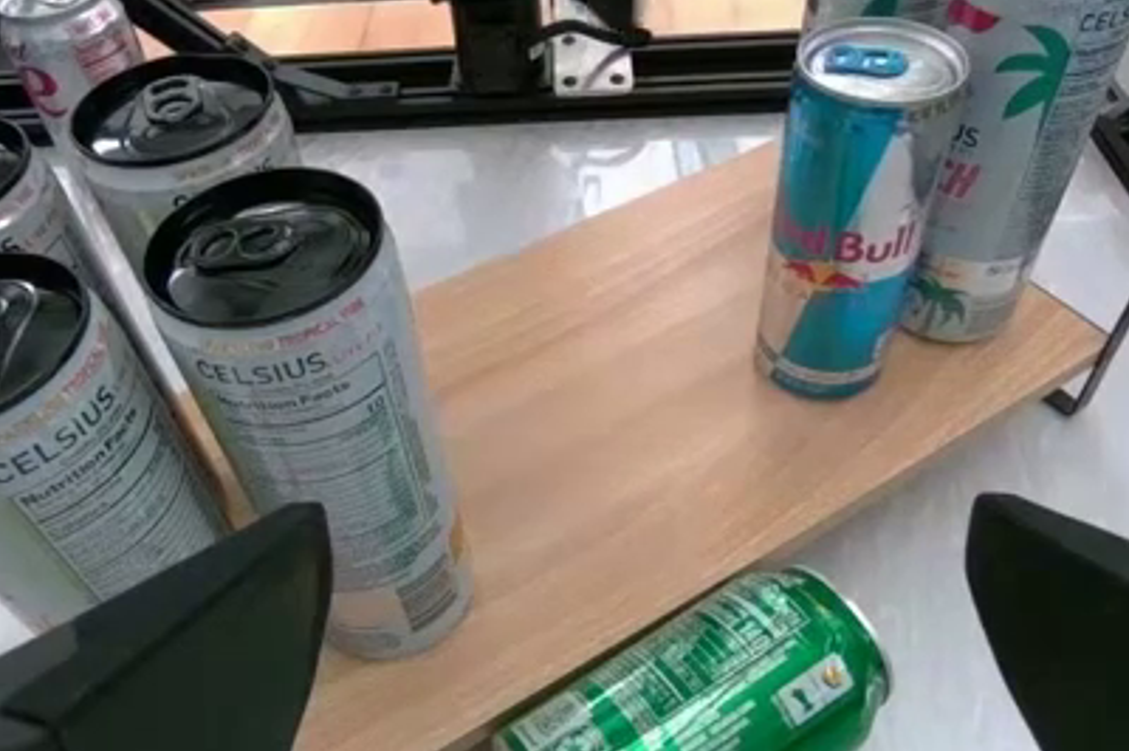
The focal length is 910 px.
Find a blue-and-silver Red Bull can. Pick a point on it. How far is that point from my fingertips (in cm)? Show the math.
Where the fingertips would meet: at (642, 554), depth ≈ 10.9 cm
Blue-and-silver Red Bull can: at (882, 66), depth ≈ 27.9 cm
Forward = object depth - fingertip depth = 27.9 - 10.9 = 17.0 cm
Right of the fingertips ≈ 9.1 cm
Down from the fingertips ≈ -12.1 cm
Straight-line distance = √(forward² + right² + down²) = √(17.0² + 9.1² + (-12.1)²) = 22.8 cm
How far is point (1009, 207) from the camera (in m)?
0.323
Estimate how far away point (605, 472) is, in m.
0.348
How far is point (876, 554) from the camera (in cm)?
37.0
